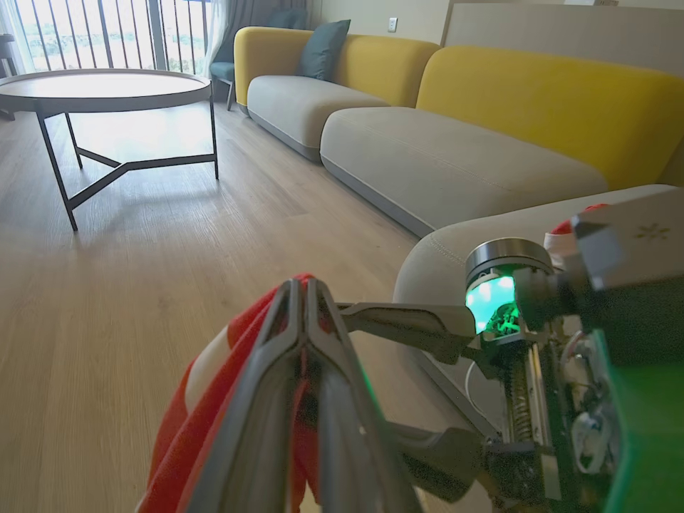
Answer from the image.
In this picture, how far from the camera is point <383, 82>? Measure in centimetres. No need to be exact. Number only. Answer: 211
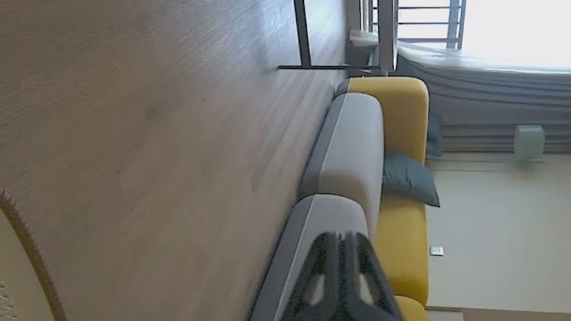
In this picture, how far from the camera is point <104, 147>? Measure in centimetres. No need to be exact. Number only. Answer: 83
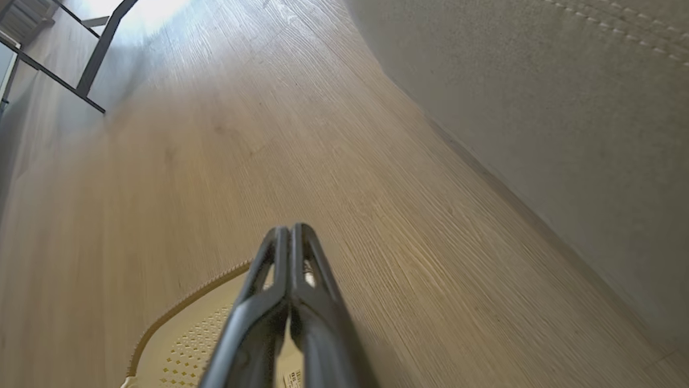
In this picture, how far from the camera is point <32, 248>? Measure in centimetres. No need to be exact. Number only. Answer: 114
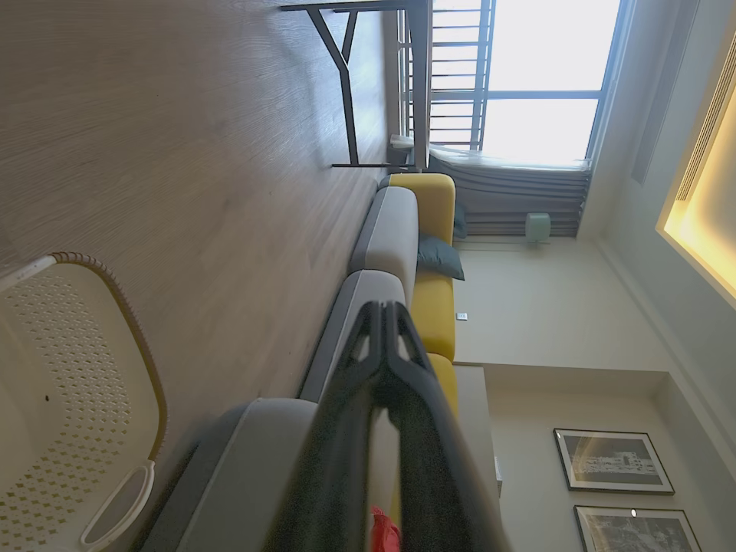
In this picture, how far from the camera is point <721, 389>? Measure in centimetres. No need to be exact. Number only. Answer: 210
